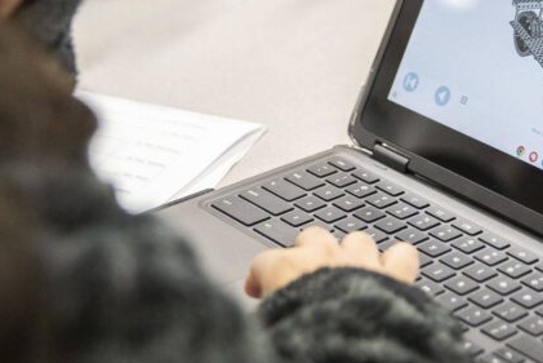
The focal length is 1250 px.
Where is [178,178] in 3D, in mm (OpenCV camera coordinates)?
(-65, -2, 892)

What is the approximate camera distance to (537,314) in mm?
691

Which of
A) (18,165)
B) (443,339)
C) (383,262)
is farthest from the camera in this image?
(383,262)

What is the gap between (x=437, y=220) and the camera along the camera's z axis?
2.58ft

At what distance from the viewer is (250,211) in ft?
2.65

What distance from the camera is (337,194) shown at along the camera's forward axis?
0.82 metres

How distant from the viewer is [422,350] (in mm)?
566

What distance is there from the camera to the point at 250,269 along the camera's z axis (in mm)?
704

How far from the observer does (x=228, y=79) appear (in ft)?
3.51

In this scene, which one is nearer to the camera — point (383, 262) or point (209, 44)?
point (383, 262)

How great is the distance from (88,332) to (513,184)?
438 millimetres

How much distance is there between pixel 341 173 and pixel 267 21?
0.37 m

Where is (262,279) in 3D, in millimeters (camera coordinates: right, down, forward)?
(-5, 53, 688)

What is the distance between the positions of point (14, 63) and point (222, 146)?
0.53 metres

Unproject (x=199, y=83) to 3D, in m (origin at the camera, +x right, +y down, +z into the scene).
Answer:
(-0.06, -0.08, 1.07)

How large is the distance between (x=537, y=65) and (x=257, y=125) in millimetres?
260

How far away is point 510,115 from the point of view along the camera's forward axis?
795 mm

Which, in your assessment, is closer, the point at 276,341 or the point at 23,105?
the point at 23,105

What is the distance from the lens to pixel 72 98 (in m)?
0.45

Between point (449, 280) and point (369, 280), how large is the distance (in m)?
0.14

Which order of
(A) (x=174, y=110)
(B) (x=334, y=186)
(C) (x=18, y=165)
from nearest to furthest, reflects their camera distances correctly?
(C) (x=18, y=165) < (B) (x=334, y=186) < (A) (x=174, y=110)

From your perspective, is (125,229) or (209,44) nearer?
(125,229)

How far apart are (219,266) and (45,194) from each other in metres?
0.36
